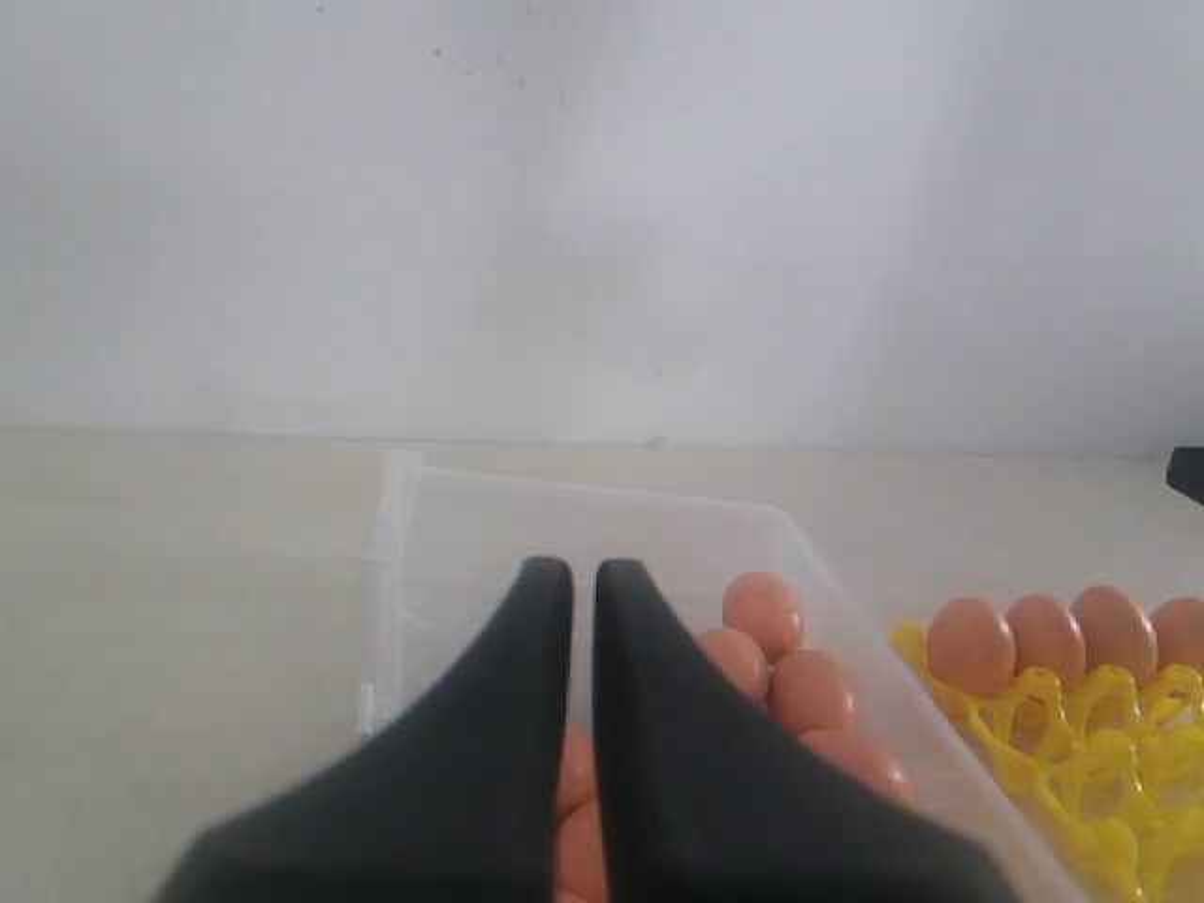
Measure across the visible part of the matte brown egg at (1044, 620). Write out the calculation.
Physical size ≈ 4.3 cm
Edge pixels: (1040, 592), (1052, 672)
Size in pixels = √((1052 - 1040)² + (672 - 592)²) = 81 px
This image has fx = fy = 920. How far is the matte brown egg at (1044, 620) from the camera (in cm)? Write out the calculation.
Distance = focal length · physical size / size in pixels = 920 · 4.3 / 81 = 48.8 cm
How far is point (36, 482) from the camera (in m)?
0.55
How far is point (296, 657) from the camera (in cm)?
44.6
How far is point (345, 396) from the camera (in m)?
0.68
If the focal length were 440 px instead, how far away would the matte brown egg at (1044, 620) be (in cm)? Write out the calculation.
Distance = focal length · physical size / size in pixels = 440 · 4.3 / 81 = 23.4 cm
